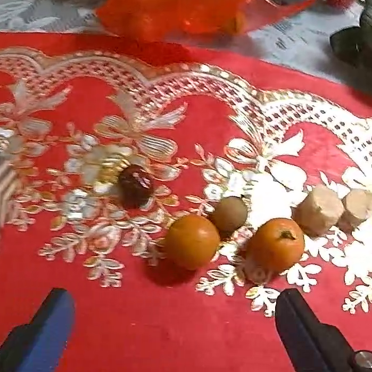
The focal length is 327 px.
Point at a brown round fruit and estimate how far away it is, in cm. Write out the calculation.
Position in the image: (228, 215)
Endpoints: (217, 204), (239, 228)
Span in the image = sqrt((239 - 217)**2 + (228 - 204)**2) = 33 px
Physical span ~ 2.2 cm
Distance = focal length * physical span / span in the image = 327 * 2.2 / 33 = 21.8 cm
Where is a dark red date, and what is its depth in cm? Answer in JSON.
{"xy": [135, 184], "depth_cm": 22.1}
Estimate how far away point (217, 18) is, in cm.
27.1
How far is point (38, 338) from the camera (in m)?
0.085
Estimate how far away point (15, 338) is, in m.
0.083
